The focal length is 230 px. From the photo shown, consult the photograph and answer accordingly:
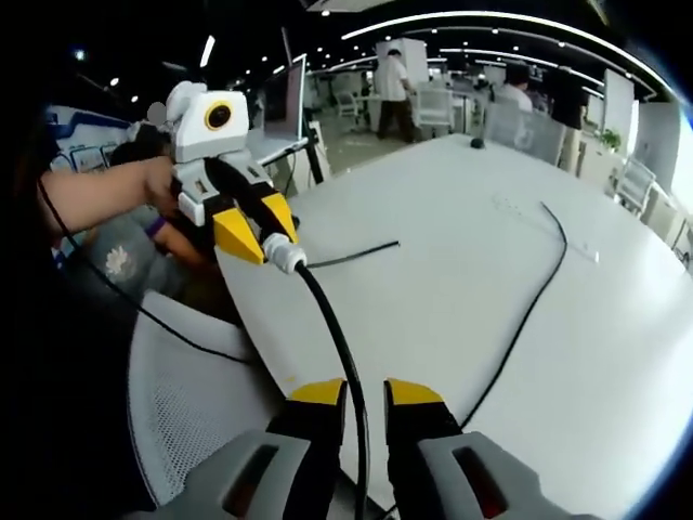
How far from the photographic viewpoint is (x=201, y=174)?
0.142m

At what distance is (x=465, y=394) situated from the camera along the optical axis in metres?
0.220

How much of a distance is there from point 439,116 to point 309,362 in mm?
3047

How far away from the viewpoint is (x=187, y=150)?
0.132 m

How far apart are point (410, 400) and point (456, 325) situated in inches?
9.39

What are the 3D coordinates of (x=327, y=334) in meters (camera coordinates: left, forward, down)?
(0.040, 0.309, 0.090)

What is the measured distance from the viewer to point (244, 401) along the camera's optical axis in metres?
0.228

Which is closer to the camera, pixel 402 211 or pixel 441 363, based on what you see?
pixel 441 363

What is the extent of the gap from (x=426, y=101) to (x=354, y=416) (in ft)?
10.383

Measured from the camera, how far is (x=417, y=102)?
2.304 m

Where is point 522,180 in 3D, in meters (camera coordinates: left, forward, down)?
(-0.536, 0.559, -0.288)

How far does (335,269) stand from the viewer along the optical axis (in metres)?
0.397

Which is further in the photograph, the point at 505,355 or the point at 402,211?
the point at 402,211

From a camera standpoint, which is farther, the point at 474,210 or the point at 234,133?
the point at 474,210

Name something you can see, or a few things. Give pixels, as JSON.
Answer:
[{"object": "cable", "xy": [330, 325]}]

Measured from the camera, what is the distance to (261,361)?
305 mm

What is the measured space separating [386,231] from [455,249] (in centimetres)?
14.1

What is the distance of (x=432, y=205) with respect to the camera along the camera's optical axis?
0.497m
